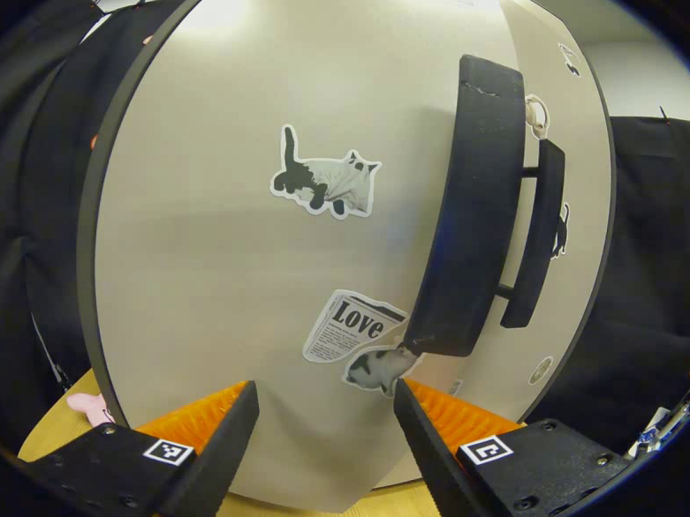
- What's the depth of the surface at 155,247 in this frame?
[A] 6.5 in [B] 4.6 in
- [B] 4.6 in
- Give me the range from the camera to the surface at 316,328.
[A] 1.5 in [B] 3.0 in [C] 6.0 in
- [C] 6.0 in
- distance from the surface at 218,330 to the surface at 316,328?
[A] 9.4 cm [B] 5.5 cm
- [B] 5.5 cm
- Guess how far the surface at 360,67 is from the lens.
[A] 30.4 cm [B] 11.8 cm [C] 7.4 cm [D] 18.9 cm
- [B] 11.8 cm
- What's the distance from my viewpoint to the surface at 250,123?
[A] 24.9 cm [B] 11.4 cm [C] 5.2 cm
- [B] 11.4 cm
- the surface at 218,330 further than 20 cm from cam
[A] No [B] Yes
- [A] No
